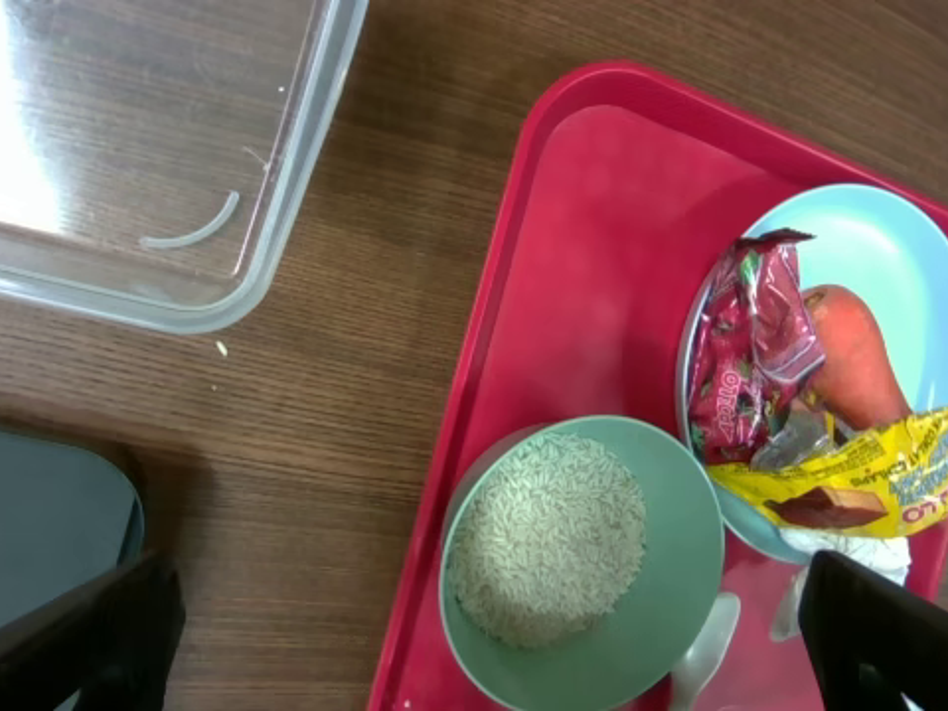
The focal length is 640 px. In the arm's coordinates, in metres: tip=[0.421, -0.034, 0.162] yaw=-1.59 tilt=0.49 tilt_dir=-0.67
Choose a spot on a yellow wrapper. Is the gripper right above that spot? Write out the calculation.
Yellow wrapper: at (919, 467)
Where the gripper would land: (363, 410)
Offset right in the image ~ 0.200 m
Offset up in the image ~ -0.016 m
Image right, in the arm's axes = (cos(yaw), sin(yaw)) = (cos(-1.59), sin(-1.59)) = (-0.019, -1.000)
Image up, in the arm's axes = (-sin(yaw), cos(yaw)) = (1.000, -0.019)
Move = offset right * image right + offset up * image up = 0.200 * (-0.019, -1.000) + (-0.016) * (1.000, -0.019) = (-0.020, -0.200) m
Goal = tip + move = (0.421, -0.034) + (-0.020, -0.200) = (0.401, -0.234) m
Length of the move = sqrt((-0.020)**2 + (-0.200)**2) = 0.201 m
Lined up (within 0.02 m)? 0.201 >= 0.02, so no
